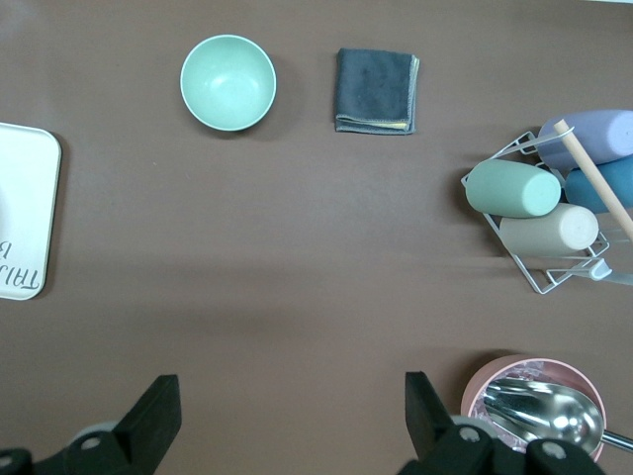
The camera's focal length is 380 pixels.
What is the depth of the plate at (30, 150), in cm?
58.8
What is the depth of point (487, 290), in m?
0.610
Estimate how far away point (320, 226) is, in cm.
60.1
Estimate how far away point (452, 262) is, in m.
0.608
